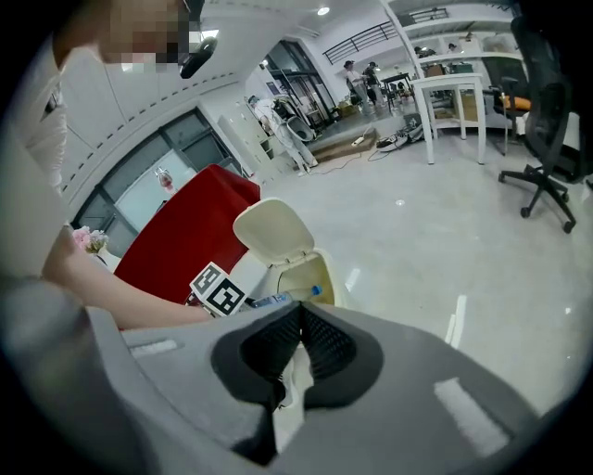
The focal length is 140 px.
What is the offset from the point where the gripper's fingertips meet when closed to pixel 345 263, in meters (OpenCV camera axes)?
(0.277, 0.130, 0.712)

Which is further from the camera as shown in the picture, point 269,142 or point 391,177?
point 269,142

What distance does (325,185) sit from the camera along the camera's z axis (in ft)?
5.640

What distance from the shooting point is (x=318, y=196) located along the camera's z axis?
160.7 centimetres

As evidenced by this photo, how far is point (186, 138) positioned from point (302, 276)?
3.668 meters

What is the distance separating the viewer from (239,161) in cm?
286.8

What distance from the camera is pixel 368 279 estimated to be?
0.677 m

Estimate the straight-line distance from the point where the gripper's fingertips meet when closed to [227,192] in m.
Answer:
0.376

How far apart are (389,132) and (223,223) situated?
285.0cm

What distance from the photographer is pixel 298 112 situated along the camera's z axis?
3.027m

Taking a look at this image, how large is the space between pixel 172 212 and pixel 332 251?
862mm

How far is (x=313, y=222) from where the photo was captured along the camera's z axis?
4.228 feet

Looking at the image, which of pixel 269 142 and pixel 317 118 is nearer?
pixel 269 142

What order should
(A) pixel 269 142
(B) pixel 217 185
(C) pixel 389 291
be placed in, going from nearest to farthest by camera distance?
(B) pixel 217 185 → (C) pixel 389 291 → (A) pixel 269 142

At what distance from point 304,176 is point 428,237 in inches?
84.08

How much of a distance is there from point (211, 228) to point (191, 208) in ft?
0.262

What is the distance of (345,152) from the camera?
2.110 metres

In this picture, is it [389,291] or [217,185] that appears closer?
[217,185]

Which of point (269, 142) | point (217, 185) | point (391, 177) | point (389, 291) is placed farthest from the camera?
point (269, 142)

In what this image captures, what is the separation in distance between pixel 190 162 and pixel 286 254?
3.292 m

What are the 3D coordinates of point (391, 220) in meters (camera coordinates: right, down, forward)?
(0.609, -0.089, 0.844)

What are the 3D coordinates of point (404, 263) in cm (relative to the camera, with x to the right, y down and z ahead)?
(53.8, 15.2, 62.4)

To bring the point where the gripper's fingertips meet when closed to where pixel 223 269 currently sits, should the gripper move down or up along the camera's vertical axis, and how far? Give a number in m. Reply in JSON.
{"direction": "down", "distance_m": 0.062}

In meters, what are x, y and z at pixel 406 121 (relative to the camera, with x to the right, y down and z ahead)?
(1.676, -1.769, 1.548)

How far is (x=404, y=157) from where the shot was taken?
1.259m

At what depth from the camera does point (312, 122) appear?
13.027 ft

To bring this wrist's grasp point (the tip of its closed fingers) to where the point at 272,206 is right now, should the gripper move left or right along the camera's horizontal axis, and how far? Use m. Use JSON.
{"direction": "left", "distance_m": 0.059}
